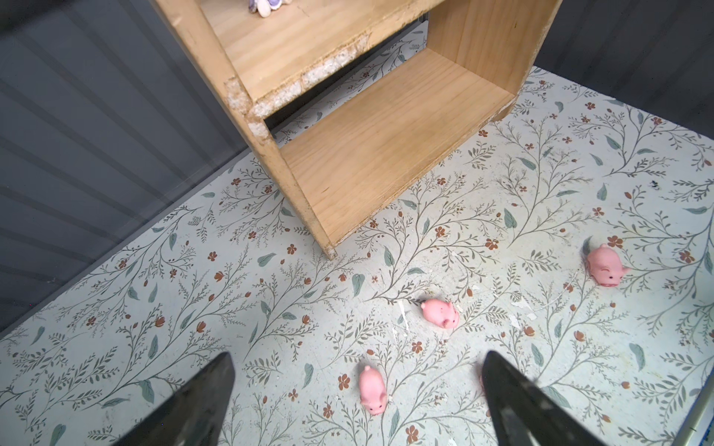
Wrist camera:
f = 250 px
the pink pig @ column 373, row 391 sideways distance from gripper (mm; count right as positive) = 21
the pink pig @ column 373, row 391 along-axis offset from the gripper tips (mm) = 121
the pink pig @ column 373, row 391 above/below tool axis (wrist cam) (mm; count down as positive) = 212
